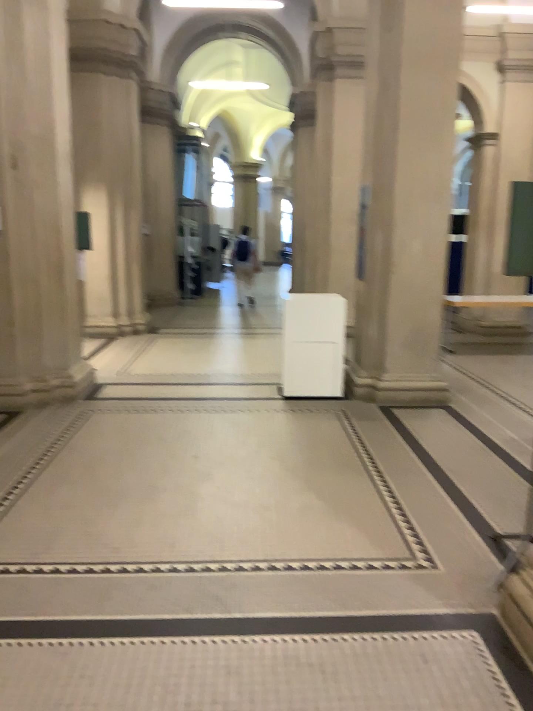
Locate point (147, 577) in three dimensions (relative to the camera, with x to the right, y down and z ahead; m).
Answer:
(-0.54, 1.05, 2.71)

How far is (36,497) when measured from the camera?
3541 millimetres

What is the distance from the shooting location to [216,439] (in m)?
4.58

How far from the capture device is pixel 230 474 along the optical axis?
3893 millimetres

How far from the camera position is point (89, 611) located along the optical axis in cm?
247

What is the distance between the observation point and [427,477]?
12.7 feet

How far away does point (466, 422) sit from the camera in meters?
4.95

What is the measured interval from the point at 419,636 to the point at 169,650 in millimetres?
982

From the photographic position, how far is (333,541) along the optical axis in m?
3.06

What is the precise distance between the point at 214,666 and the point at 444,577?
1.18m

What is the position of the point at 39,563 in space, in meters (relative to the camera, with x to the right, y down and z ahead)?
(-1.08, 1.03, 2.81)

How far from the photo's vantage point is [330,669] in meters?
2.17

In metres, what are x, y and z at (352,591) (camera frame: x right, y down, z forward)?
(0.39, 1.09, 2.64)

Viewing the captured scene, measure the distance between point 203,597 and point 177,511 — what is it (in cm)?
84

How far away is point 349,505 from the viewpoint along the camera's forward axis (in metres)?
3.47

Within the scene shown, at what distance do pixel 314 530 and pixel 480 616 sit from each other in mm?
965
